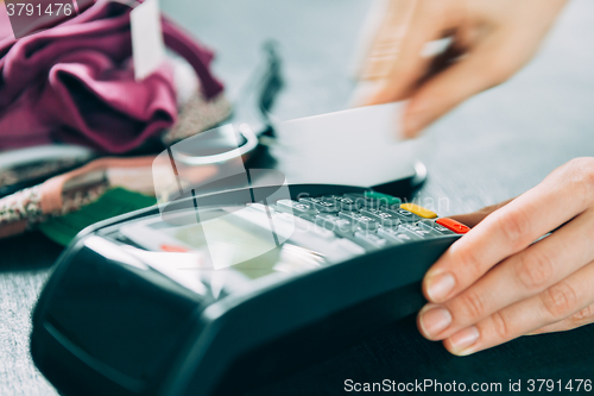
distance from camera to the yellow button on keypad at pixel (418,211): 333 millimetres.
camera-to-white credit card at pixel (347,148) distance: 388 millimetres.
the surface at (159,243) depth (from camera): 294 millimetres.
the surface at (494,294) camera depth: 305 millimetres.
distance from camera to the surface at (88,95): 432 millimetres.
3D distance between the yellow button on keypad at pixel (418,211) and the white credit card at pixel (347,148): 69 millimetres.
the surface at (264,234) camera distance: 306 millimetres.
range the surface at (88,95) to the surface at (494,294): 252 millimetres.
